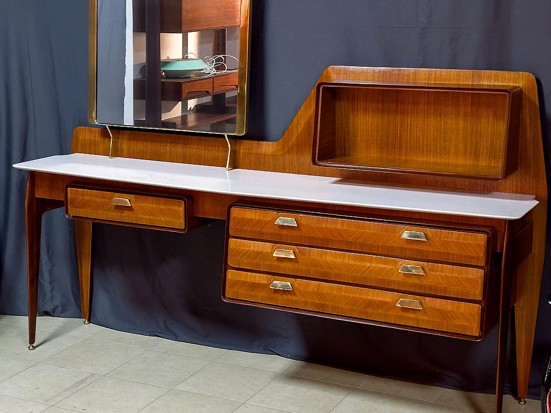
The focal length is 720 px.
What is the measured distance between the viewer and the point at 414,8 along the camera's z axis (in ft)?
8.68

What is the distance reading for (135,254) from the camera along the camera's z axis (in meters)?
3.35

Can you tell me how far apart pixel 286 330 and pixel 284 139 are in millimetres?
833

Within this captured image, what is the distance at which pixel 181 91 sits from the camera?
2.96 m

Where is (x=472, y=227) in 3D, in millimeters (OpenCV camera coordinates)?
(615, 66, 2242)

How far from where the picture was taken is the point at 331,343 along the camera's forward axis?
302 centimetres

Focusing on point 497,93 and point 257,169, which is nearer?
point 497,93

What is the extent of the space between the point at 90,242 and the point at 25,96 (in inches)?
29.4

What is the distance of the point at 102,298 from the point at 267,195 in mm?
1345

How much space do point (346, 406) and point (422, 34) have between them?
1.41m

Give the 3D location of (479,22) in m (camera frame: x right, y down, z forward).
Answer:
(0.73, -0.66, 2.57)

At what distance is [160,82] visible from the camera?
299cm

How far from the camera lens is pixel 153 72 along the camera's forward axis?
2996mm

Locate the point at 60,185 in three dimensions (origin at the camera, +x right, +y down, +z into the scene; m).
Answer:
(-0.86, -0.08, 2.90)

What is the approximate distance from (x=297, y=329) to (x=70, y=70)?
5.10ft

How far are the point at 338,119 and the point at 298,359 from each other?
1.05 m

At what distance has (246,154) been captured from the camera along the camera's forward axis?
2950mm

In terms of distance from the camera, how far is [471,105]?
255 centimetres

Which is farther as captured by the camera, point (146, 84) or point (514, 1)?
point (146, 84)

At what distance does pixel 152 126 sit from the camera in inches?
119
